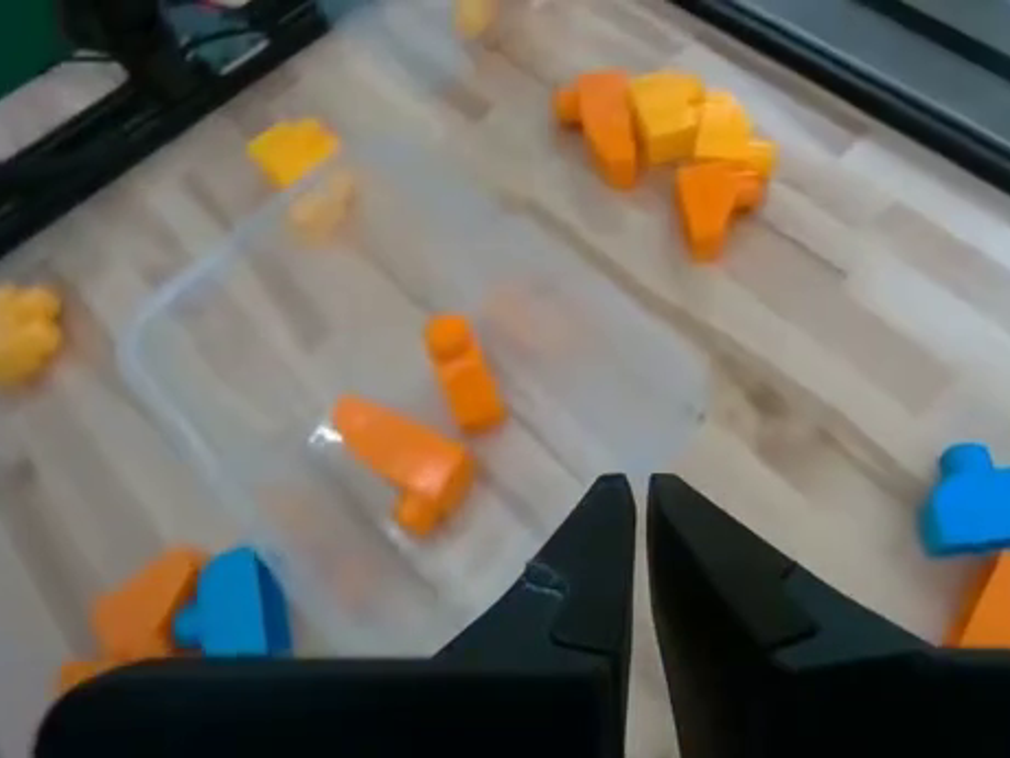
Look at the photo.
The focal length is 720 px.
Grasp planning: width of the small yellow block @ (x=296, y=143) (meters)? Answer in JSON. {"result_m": 0.060}
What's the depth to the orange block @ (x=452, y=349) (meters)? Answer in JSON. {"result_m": 0.446}
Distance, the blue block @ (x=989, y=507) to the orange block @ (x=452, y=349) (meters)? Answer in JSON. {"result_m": 0.321}
